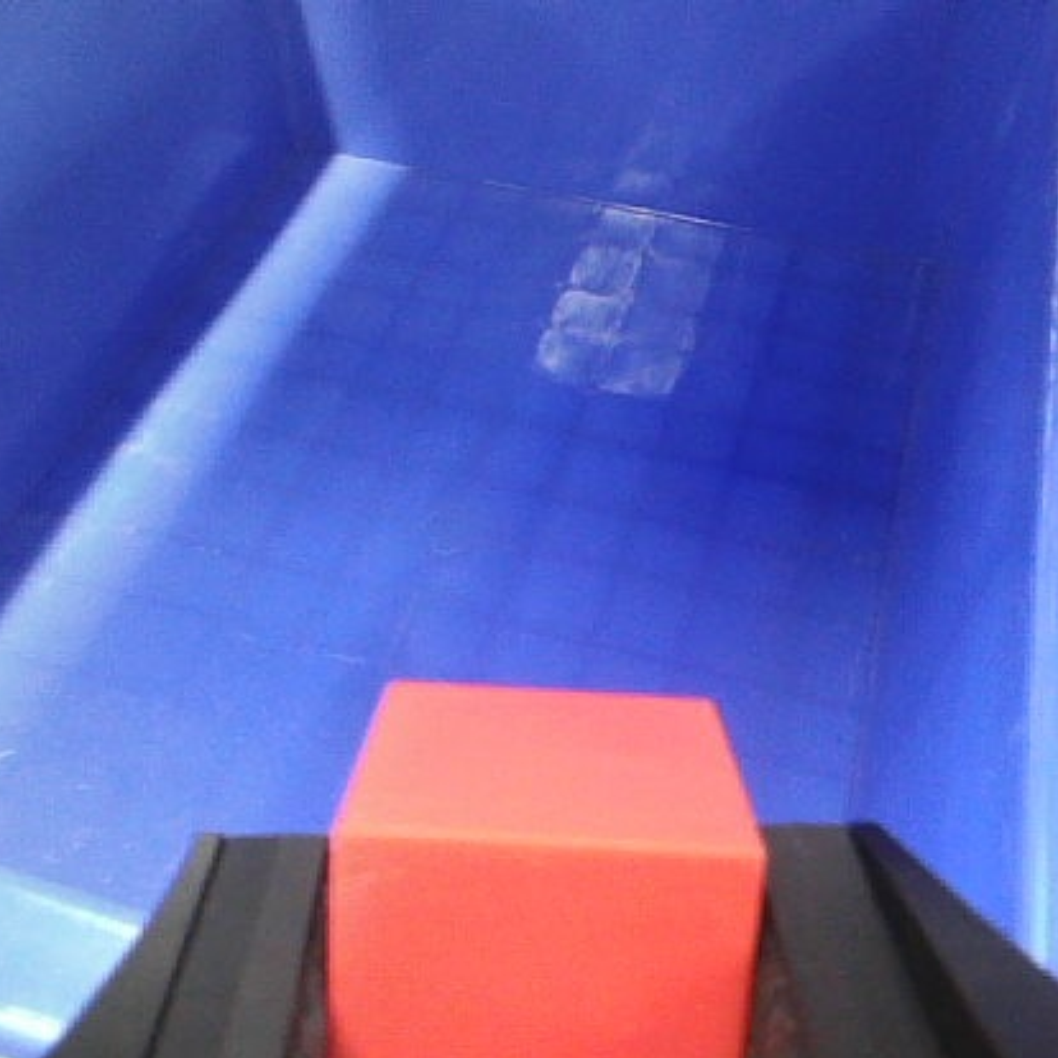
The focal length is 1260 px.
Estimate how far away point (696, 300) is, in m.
0.552
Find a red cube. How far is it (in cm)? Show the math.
Position in the image: (545, 870)
Opposite edges: (330, 932), (751, 957)
Apparent span = √((751 - 330)² + (957 - 932)²) = 422 px
Actual span ≈ 3.4 cm
Depth = focal length × actual span / apparent span = 1260 × 3.4 / 422 = 10.2 cm
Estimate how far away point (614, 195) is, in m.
0.587
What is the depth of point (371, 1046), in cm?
10.4
